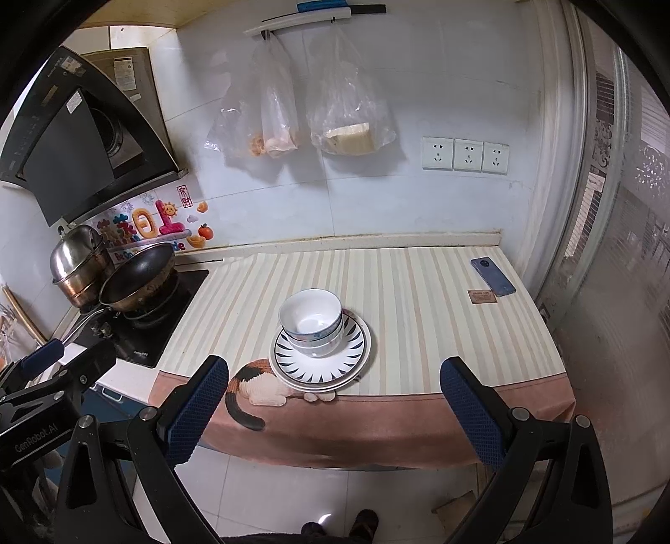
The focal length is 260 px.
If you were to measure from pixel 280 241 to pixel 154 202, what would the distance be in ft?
1.654

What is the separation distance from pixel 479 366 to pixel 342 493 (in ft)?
2.873

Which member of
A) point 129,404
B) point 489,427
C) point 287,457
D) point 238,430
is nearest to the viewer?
point 489,427

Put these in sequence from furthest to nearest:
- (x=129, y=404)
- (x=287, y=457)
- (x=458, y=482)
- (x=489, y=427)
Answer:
(x=458, y=482)
(x=129, y=404)
(x=287, y=457)
(x=489, y=427)

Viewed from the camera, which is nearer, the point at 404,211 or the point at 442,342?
the point at 442,342

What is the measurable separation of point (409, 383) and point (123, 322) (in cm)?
90.6

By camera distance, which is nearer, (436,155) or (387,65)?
(387,65)

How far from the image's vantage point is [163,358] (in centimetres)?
55.7

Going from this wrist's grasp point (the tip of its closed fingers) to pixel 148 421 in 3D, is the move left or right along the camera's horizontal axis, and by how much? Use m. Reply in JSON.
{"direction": "left", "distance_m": 0.065}

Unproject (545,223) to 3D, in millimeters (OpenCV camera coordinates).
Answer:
(579, -168, 515)

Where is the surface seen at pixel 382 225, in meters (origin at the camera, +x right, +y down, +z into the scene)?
(0.147, -0.178, 0.755)

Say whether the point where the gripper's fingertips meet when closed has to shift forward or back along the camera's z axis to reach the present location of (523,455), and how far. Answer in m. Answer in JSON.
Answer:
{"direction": "back", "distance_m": 0.084}

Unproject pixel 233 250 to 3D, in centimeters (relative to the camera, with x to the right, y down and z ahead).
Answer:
(-35.0, -11.7, 84.6)

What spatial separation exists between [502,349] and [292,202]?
673mm

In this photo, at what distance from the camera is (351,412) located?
426 millimetres

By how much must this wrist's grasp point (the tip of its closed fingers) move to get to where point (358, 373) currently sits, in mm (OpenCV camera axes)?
(44, 126, 320)

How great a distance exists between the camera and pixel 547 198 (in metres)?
0.472

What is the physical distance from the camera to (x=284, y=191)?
27.57 inches

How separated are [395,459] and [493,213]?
0.733 metres

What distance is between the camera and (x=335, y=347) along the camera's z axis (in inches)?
18.88

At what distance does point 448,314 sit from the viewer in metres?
0.564

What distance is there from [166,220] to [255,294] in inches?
18.82

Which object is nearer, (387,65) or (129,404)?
(387,65)

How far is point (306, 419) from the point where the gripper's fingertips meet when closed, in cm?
36.6

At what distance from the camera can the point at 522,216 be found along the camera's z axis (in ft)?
2.145

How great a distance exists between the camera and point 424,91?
1.549ft

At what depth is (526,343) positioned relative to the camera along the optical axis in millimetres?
457
